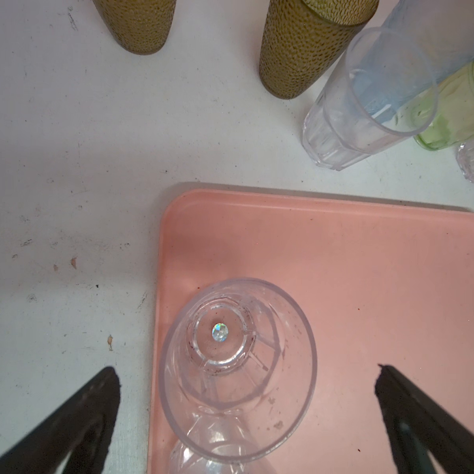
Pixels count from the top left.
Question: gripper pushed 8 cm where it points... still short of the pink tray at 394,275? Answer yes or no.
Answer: Yes.

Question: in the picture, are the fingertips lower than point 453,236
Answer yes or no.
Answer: Yes.

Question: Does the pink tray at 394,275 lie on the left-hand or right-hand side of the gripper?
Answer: Right.

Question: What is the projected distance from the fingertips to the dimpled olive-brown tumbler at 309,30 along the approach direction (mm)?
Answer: 169 mm.

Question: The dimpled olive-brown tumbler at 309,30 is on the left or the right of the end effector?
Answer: Right.

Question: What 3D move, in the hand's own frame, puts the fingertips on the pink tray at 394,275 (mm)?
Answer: Right by 154 mm, down by 73 mm, forward by 165 mm.

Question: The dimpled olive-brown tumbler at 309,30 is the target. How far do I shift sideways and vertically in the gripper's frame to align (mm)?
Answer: Right by 47 mm, up by 124 mm.

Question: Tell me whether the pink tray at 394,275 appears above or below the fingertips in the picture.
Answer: Above.

